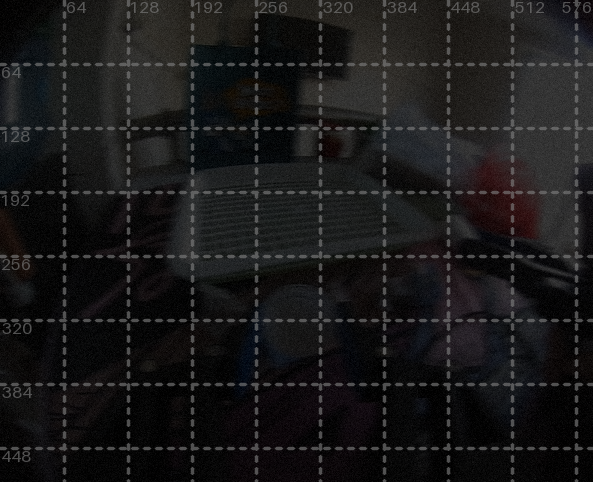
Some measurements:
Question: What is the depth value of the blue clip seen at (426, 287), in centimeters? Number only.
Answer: 19.3

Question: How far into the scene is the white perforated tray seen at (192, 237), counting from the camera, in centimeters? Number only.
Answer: 23.1

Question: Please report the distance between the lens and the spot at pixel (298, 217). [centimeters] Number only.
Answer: 29.3

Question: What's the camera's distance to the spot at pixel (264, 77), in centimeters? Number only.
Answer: 39.0

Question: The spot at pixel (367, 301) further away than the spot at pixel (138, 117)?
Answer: no

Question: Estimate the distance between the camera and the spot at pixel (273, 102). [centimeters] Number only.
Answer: 42.8

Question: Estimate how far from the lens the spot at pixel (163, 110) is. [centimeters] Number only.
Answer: 39.9

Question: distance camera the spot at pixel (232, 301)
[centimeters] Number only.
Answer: 15.1

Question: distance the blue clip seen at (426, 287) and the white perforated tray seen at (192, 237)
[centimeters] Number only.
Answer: 24.7

